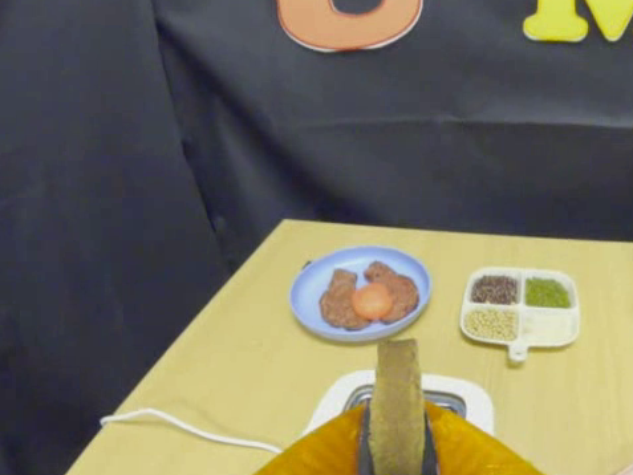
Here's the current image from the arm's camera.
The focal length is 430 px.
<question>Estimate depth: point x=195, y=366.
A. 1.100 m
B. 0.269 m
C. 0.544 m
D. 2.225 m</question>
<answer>C. 0.544 m</answer>
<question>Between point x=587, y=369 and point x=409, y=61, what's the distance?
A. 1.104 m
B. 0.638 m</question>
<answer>B. 0.638 m</answer>
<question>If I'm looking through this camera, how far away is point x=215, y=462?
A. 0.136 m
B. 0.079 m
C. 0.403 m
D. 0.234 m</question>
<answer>C. 0.403 m</answer>
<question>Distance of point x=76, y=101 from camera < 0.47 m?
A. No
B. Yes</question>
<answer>A. No</answer>
